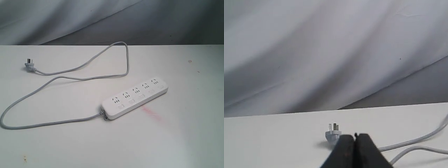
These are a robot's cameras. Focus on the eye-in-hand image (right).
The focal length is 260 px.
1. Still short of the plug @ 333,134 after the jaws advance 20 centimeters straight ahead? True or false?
true
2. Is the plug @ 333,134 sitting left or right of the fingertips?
left
